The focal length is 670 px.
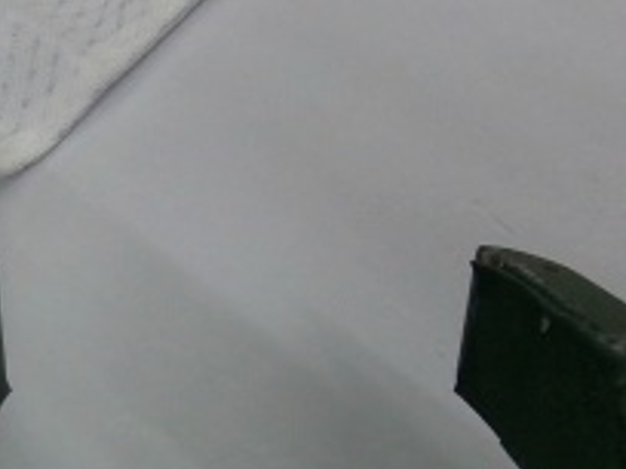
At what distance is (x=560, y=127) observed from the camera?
0.16 m

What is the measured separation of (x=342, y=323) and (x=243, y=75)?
0.07 metres

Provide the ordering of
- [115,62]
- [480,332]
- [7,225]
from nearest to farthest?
1. [480,332]
2. [7,225]
3. [115,62]

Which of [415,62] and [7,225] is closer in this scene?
[7,225]

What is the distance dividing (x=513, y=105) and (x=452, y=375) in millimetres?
66

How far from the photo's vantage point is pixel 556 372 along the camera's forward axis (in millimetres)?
81

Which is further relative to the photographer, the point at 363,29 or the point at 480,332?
the point at 363,29

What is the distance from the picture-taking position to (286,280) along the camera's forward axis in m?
0.14

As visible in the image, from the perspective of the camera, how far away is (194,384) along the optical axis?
123mm

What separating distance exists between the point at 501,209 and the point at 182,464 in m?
0.08

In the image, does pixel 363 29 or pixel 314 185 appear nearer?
pixel 314 185

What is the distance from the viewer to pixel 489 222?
0.14 m

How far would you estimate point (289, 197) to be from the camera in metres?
0.14

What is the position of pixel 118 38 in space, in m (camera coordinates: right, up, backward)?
(-0.048, 0.048, -0.160)

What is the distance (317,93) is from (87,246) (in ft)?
0.21

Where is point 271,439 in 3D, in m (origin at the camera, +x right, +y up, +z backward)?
(-0.008, -0.037, -0.120)

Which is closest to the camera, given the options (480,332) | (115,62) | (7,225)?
(480,332)

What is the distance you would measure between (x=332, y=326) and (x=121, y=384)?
4.2 centimetres

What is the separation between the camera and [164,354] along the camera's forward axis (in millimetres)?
126

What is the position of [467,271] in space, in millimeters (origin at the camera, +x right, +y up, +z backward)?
(30, -8, -140)

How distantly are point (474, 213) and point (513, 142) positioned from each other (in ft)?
0.07

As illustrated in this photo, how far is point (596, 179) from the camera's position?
152mm

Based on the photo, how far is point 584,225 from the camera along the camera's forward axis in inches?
5.77
